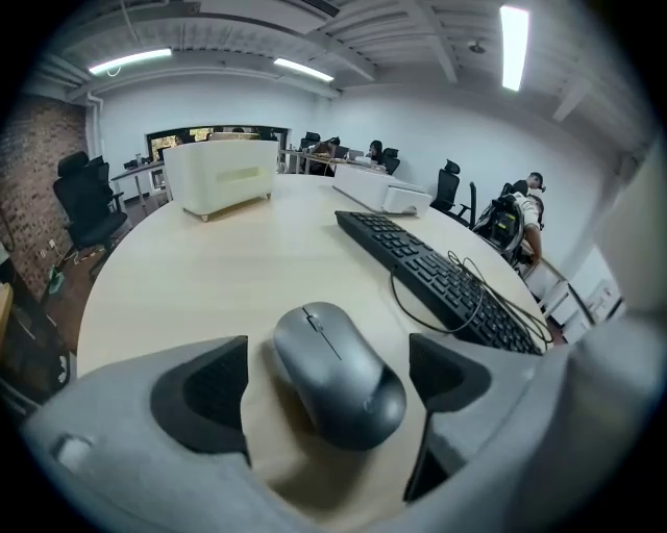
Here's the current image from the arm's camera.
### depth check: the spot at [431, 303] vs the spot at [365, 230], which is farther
the spot at [365, 230]

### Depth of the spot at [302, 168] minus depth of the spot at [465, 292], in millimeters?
2958 millimetres

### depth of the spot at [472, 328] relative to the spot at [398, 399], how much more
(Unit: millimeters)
50 millimetres

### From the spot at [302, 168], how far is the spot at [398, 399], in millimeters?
3809 millimetres

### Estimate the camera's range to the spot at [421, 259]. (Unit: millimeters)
189 millimetres

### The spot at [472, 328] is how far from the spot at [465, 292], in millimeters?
53 millimetres

